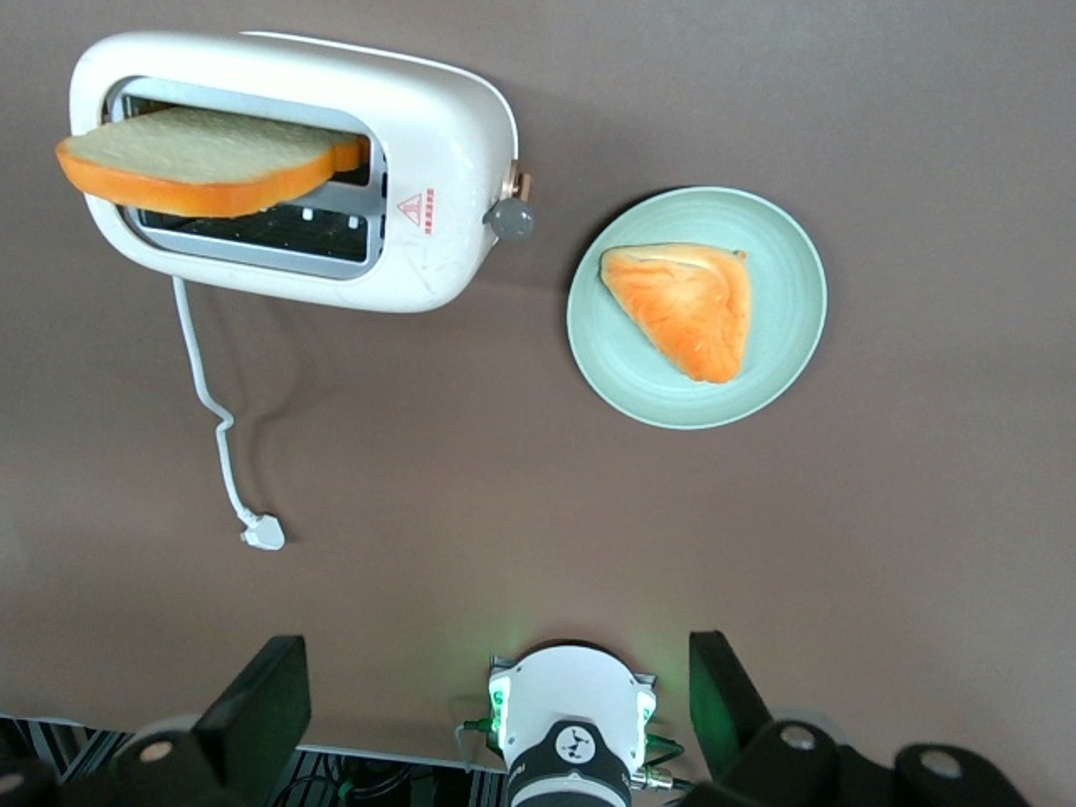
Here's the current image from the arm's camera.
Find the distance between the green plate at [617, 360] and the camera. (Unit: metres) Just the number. 0.543
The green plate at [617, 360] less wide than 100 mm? no
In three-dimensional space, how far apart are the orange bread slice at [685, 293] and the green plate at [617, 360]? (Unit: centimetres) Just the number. 9.2
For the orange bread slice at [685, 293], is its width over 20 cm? no
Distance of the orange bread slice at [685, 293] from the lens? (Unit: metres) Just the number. 0.474
